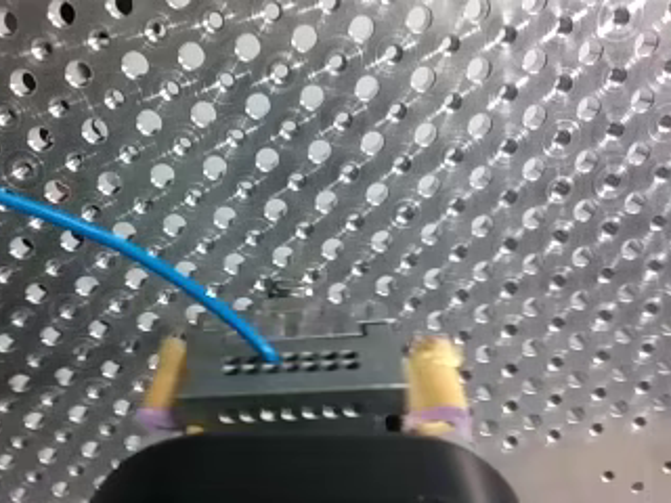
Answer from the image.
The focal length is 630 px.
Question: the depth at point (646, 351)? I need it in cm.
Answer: 28.3

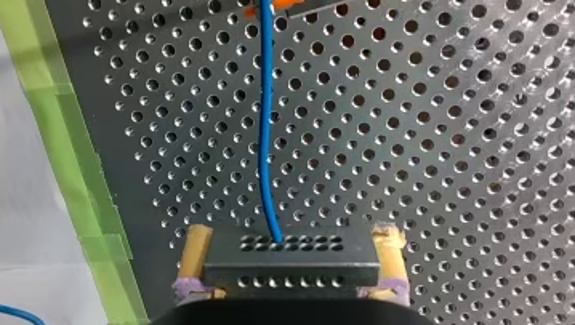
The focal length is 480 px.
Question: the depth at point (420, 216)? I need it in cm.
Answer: 35.4

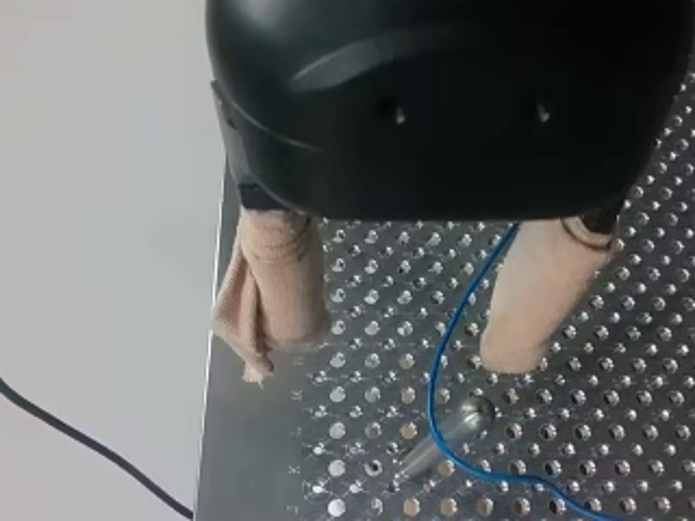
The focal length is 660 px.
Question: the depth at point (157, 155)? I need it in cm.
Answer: 44.4

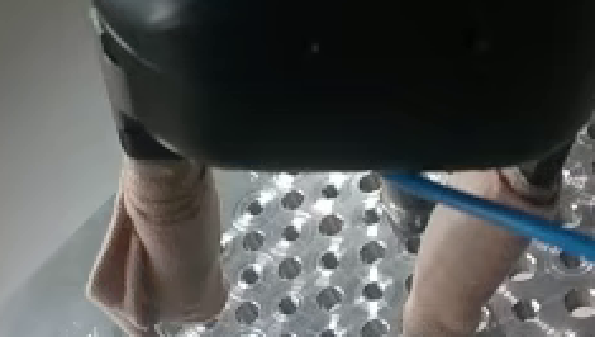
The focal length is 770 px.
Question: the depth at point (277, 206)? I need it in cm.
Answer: 26.7

